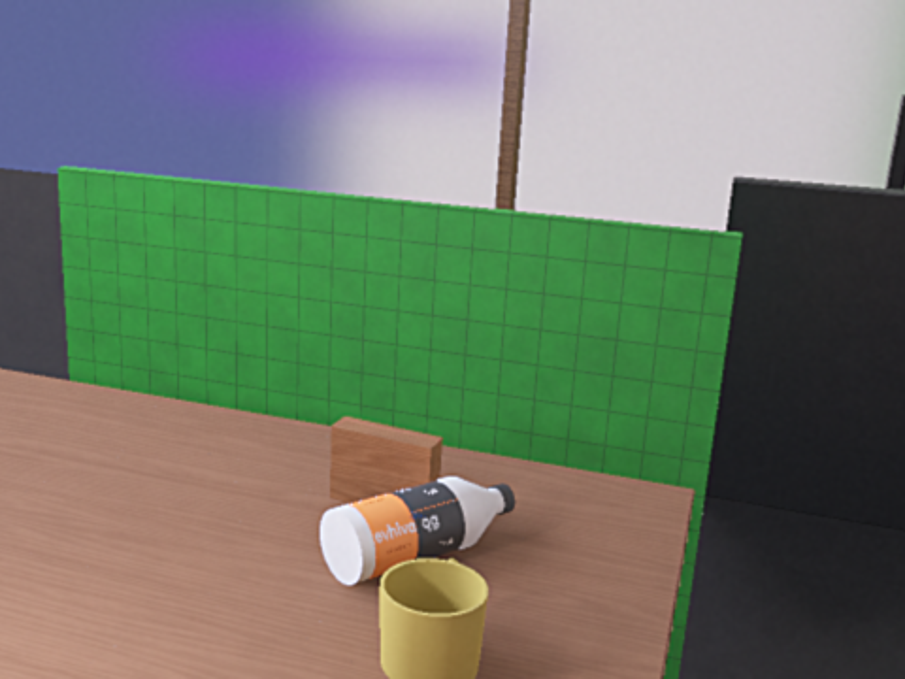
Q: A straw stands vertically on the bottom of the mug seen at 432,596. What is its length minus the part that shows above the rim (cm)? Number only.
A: 7
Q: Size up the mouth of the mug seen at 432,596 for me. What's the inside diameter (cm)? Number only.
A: 8
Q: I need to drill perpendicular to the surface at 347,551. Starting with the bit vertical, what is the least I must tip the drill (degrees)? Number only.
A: 90
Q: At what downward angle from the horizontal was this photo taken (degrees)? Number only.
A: 18
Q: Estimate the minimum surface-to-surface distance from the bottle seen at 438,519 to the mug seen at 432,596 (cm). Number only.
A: 6
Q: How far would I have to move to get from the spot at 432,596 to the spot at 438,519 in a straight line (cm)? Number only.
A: 11
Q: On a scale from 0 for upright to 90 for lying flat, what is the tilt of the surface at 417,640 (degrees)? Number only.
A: 2
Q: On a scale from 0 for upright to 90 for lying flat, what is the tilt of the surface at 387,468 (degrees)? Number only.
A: 0
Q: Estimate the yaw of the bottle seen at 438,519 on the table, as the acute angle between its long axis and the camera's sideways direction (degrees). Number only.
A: 38
